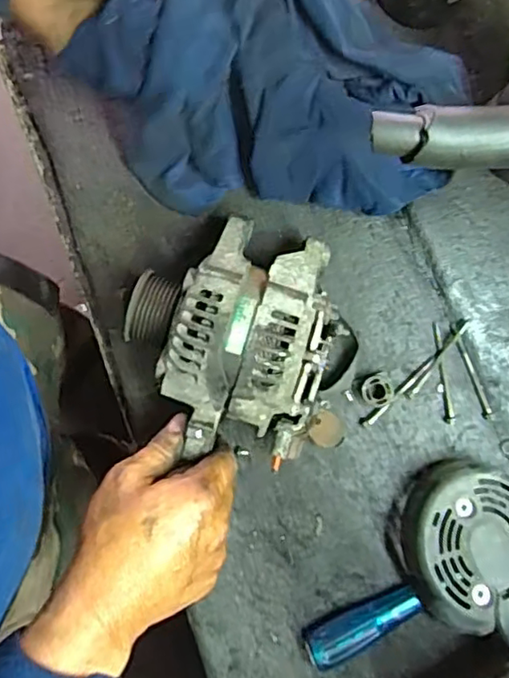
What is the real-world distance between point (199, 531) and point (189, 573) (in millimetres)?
27

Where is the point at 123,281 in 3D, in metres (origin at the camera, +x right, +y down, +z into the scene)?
(-0.113, -0.058, 0.504)

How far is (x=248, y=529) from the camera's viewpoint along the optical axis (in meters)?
0.504

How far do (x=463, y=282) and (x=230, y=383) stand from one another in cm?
23.4

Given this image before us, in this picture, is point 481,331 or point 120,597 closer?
point 120,597

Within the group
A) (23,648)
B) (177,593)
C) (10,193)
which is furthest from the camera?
(10,193)

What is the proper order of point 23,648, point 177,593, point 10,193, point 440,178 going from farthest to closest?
point 10,193 > point 440,178 > point 177,593 > point 23,648

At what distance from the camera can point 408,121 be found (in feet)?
0.866

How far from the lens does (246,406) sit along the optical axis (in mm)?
407

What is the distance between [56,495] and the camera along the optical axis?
569 millimetres

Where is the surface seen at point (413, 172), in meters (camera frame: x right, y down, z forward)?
(0.133, -0.144, 0.464)

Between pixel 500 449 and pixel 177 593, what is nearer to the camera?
pixel 177 593

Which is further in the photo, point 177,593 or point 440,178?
point 440,178

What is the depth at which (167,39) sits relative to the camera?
36.8cm

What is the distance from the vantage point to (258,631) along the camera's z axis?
0.500 metres

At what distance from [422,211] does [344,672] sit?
0.373 metres

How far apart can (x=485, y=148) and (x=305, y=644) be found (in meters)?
0.404

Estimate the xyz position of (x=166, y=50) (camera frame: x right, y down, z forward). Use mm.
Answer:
(-61, -205, 375)

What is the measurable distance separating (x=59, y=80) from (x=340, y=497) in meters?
0.442

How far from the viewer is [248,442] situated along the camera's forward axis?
50.5 cm

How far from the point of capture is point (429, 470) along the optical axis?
48.8 centimetres

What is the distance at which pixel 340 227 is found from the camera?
0.507 metres

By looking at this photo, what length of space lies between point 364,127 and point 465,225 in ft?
0.434
